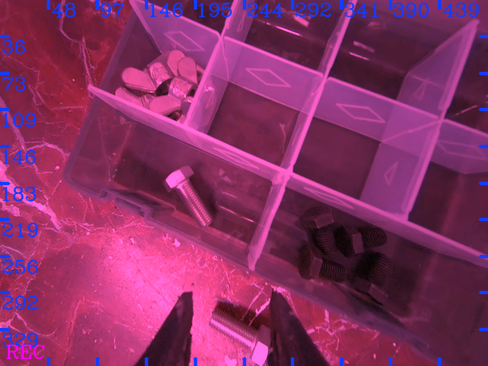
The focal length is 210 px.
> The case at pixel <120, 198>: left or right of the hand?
left
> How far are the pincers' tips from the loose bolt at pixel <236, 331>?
3.8 inches
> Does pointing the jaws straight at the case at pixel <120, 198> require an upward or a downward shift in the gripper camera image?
up
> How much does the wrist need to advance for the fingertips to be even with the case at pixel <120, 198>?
2.6 inches
